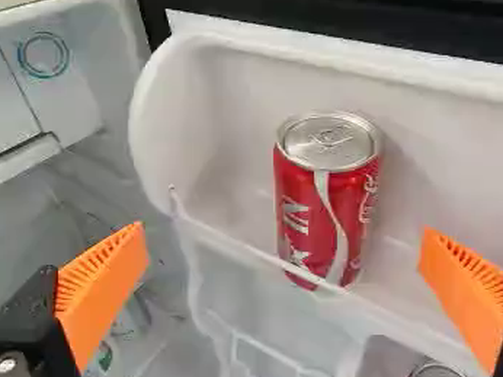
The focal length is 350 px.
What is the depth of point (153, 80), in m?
0.21
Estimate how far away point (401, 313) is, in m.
0.21
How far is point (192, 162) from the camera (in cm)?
25.2
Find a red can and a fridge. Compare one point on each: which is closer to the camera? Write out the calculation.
Red can: at (326, 153), depth: about 17.5 cm
Fridge: at (13, 106), depth: about 29.1 cm
Depths: 17.5 < 29.1
Answer: red can
